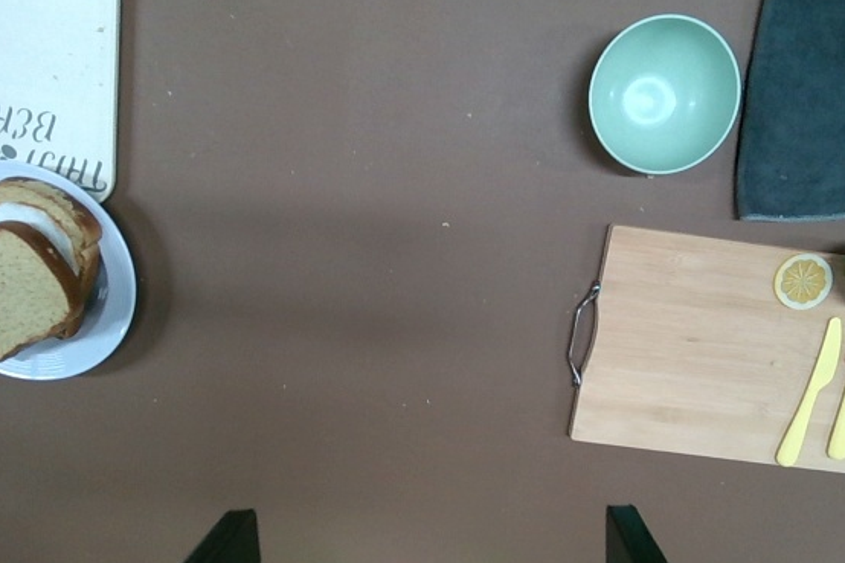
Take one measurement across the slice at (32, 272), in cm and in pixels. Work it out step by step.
Real span ≈ 11.1 cm
Endpoints: (32, 228), (32, 344)
Apparent span = 344 - 228 = 116 px
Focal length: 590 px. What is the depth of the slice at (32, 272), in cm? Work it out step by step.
Distance = focal length · real span / apparent span = 590 · 11.1 / 116 = 56.5 cm
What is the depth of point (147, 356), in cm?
62.9
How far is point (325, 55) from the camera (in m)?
0.554
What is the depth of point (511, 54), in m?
0.555
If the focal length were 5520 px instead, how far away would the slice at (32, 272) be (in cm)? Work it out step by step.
Distance = focal length · real span / apparent span = 5520 · 11.1 / 116 = 528.2 cm
